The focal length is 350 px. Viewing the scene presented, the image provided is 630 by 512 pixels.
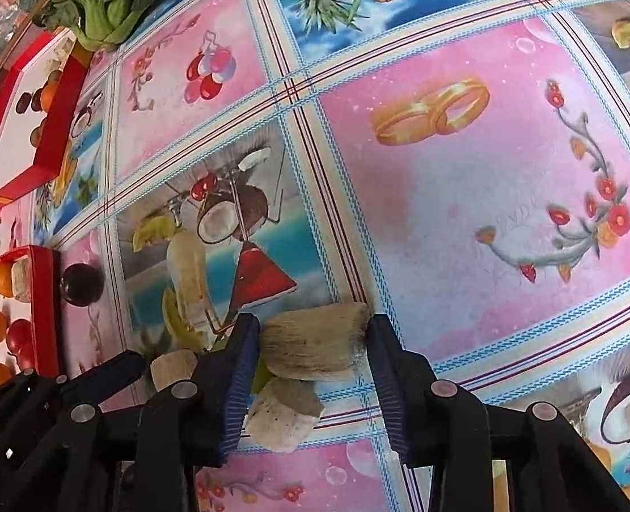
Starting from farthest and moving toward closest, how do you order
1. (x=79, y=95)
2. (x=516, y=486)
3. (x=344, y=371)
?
(x=79, y=95)
(x=344, y=371)
(x=516, y=486)

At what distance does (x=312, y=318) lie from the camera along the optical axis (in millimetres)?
121

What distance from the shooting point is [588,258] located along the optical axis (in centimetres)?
10.3

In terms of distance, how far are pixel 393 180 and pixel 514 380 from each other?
92 mm

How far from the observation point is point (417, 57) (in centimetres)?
13.8

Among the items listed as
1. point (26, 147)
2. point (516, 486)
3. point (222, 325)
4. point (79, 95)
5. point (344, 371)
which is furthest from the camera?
point (26, 147)

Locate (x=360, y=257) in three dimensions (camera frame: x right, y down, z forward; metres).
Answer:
(0.018, 0.001, 0.138)

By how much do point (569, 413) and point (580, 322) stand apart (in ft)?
0.116

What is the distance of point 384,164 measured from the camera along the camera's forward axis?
13.8 centimetres

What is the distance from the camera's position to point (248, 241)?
0.518 feet

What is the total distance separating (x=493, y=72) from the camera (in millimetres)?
124

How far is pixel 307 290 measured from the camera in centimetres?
14.4

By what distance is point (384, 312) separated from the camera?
0.131 meters

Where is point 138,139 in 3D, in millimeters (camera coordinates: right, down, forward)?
(-118, -76, 202)

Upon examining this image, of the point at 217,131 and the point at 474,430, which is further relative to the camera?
the point at 217,131

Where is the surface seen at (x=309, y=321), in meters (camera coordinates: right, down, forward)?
(-0.002, 0.023, 0.121)

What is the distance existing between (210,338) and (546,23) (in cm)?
22.9

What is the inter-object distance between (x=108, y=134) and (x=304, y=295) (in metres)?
0.203

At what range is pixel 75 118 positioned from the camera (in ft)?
0.834

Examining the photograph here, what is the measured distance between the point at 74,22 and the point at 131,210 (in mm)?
202

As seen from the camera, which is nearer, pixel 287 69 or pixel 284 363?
pixel 284 363

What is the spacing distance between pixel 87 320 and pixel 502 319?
0.242 meters

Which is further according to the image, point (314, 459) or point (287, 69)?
point (287, 69)
